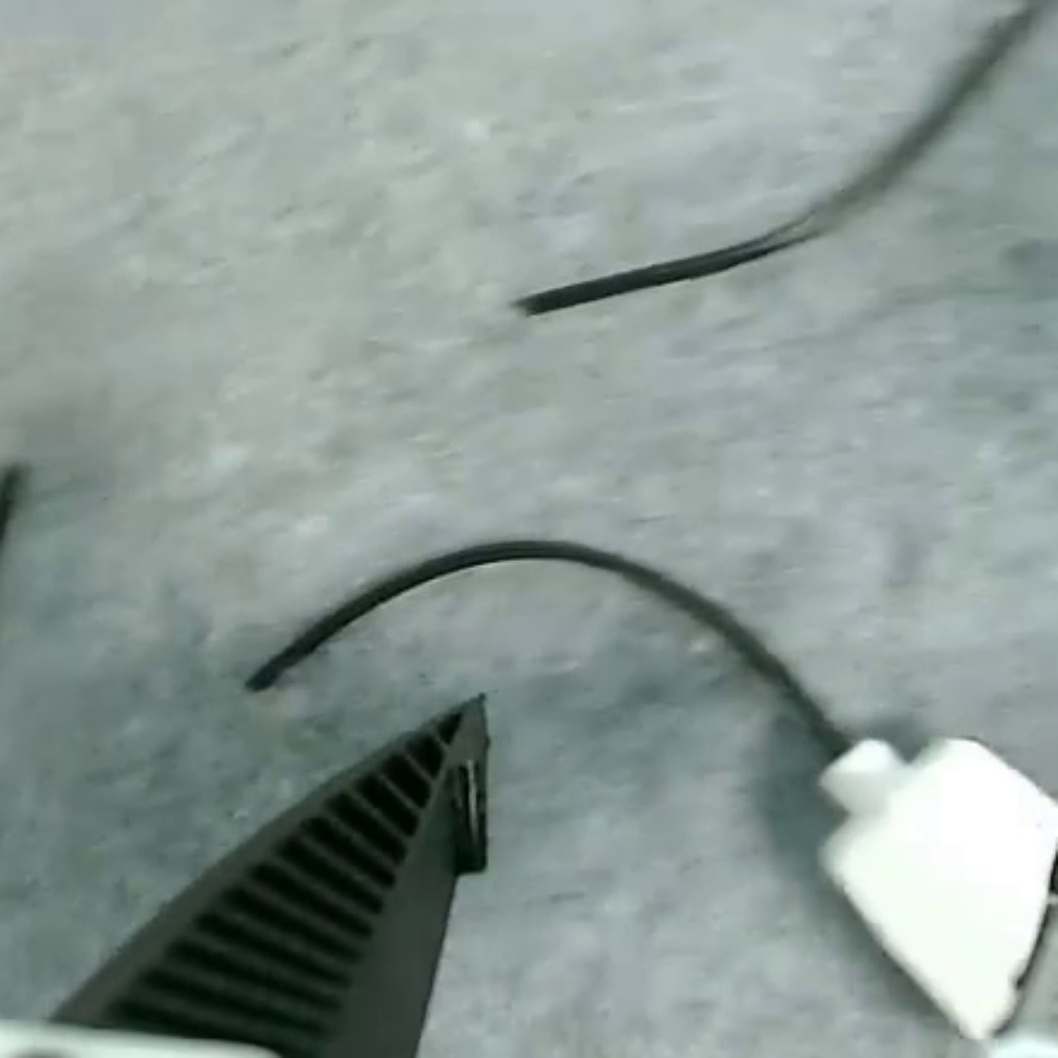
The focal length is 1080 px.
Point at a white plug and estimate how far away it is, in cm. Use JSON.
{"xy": [946, 876], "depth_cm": 16.0}
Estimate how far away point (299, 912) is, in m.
0.10
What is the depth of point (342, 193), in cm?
21.8
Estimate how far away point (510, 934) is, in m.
0.18
